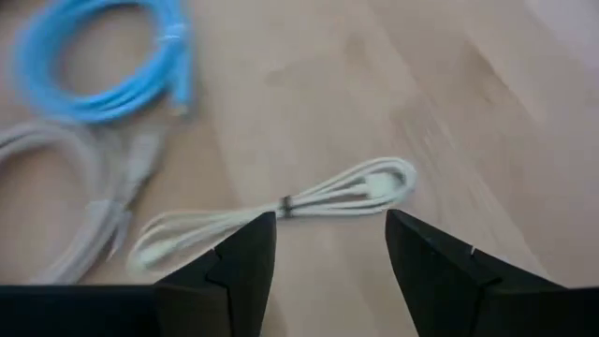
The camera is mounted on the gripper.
**Measure how much further back pixel column 50, row 174 is relative to pixel column 553, row 252.
A: 5 centimetres B: 1 centimetre C: 3 centimetres D: 2 centimetres**
A

**pixel column 582, row 166 further than 7 centimetres from cam
A: No B: Yes**
B

**Report the depth value at pixel column 96, row 118.
A: 21 centimetres B: 6 centimetres C: 38 centimetres D: 11 centimetres**
A

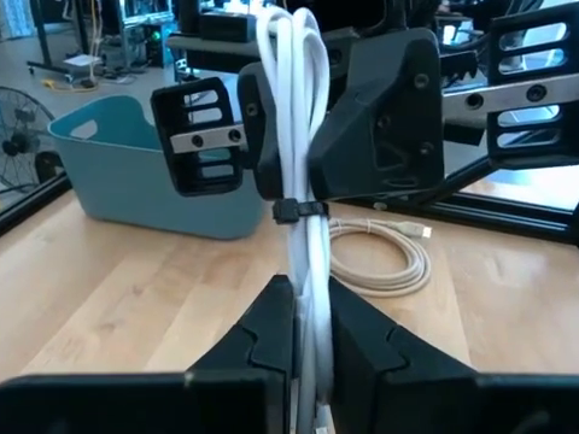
**Measure how much further back pixel column 246, row 138 is relative to pixel column 328, row 344.
A: 8 centimetres B: 13 centimetres**
A

**pixel column 0, row 251 further than 97 centimetres from cam
A: No B: Yes**
A

**Report the depth value at pixel column 203, row 286.
A: 42 centimetres B: 23 centimetres C: 13 centimetres D: 7 centimetres**
A

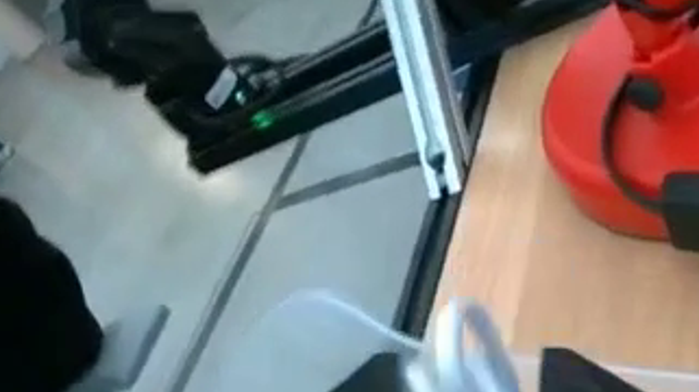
**Measure how much further back pixel column 92, row 358 is relative to pixel column 619, row 88.
A: 28 centimetres B: 42 centimetres C: 61 centimetres D: 19 centimetres**
B

**pixel column 14, row 292 further than 100 centimetres from cam
A: No B: Yes**
A

**Report the depth value at pixel column 225, row 282.
A: 228 centimetres B: 920 centimetres C: 458 centimetres D: 113 centimetres**
A

